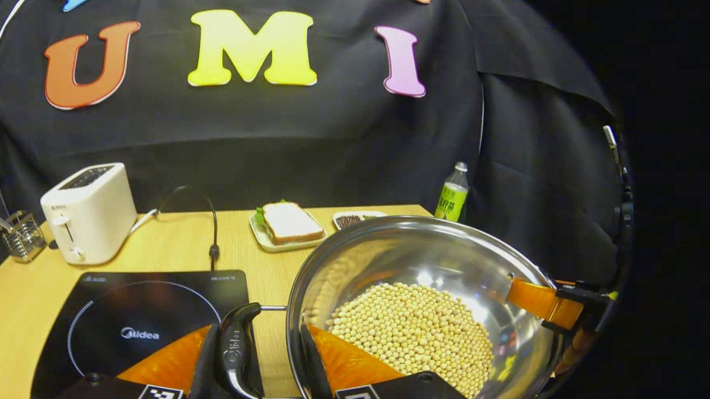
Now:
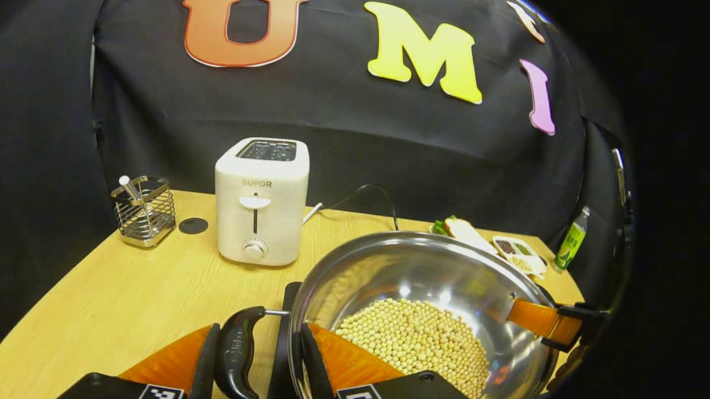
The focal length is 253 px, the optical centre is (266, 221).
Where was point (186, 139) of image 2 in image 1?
[56, 174]
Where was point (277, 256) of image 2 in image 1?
[93, 257]
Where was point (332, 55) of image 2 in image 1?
[158, 75]
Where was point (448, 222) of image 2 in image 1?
[267, 207]
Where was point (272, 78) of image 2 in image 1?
[111, 108]
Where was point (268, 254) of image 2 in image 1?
[86, 256]
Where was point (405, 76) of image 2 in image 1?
[225, 78]
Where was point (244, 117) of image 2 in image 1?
[94, 147]
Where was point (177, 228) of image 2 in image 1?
[47, 246]
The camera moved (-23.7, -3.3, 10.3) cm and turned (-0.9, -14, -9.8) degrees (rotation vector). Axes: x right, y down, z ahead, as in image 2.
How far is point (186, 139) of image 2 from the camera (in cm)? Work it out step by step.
In image 1: (56, 174)
Lens distortion: too large to triangulate
Estimated depth ≈ 57.3 cm
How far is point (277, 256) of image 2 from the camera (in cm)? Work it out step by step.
In image 1: (93, 257)
Lens distortion: too large to triangulate
Estimated depth ≈ 34.4 cm
